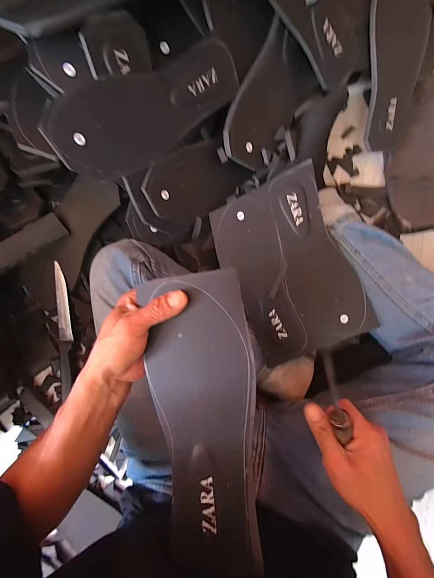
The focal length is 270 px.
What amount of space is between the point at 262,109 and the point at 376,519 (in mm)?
512

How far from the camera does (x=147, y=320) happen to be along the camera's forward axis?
0.249 meters

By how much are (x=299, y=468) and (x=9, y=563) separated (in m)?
0.310

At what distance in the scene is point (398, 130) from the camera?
1.502ft

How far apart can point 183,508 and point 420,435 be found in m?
0.287

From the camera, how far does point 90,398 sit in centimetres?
26.2

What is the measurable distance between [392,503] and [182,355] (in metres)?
0.244

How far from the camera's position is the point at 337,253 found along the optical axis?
1.309 feet

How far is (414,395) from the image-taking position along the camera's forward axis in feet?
1.114

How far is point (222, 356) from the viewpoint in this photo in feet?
0.841

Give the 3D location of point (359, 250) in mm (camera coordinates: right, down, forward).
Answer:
(209, -57, 401)

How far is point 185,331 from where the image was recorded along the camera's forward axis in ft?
0.864

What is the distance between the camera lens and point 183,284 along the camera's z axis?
0.861 ft

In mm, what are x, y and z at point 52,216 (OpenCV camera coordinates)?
(-258, -114, 429)

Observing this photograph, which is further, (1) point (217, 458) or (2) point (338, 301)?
(2) point (338, 301)

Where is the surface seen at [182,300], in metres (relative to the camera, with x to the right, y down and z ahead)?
(-0.032, 0.010, 0.252)

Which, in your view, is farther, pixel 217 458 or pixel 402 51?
pixel 402 51

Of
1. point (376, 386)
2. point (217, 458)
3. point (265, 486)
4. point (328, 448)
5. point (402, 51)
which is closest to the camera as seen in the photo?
point (217, 458)

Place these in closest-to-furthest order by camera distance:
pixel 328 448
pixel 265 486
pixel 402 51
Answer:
pixel 328 448
pixel 265 486
pixel 402 51

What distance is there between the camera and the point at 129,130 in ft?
1.107

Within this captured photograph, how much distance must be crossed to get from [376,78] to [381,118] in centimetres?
5.7

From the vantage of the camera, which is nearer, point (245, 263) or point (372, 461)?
point (372, 461)
